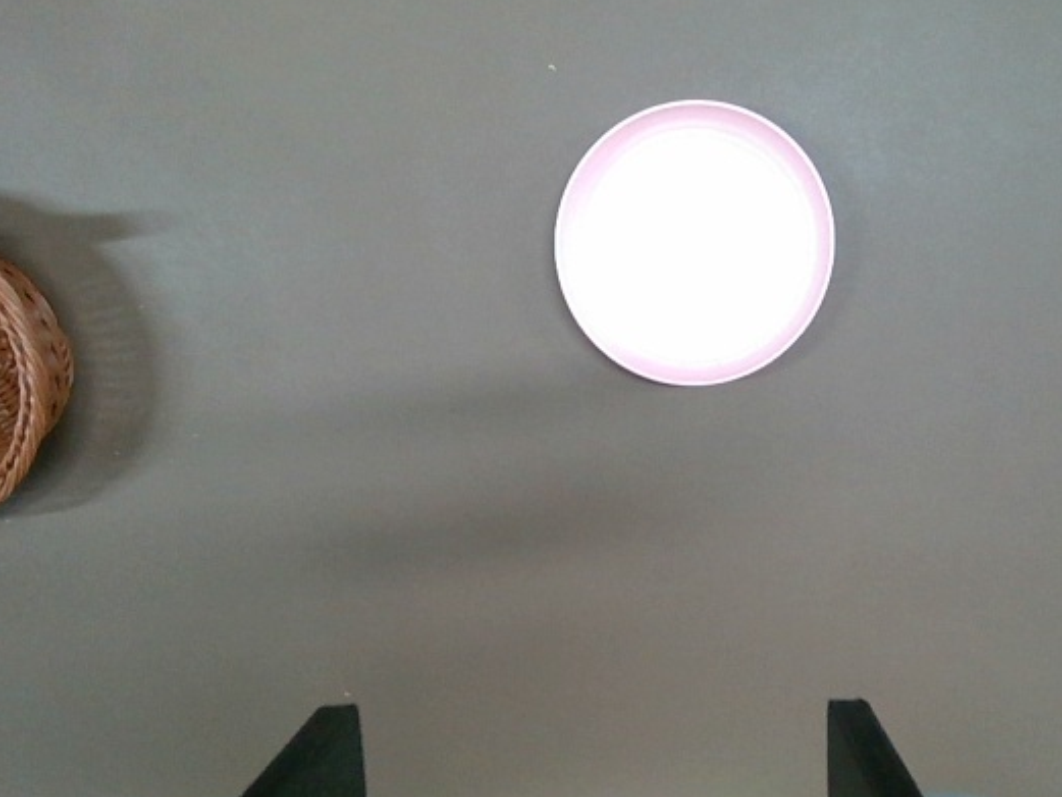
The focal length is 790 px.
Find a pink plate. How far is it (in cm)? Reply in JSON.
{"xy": [694, 221], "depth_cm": 56.0}
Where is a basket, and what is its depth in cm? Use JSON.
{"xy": [33, 372], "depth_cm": 54.0}
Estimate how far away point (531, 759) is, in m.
0.67
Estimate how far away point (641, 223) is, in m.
0.56
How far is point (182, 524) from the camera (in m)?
0.63
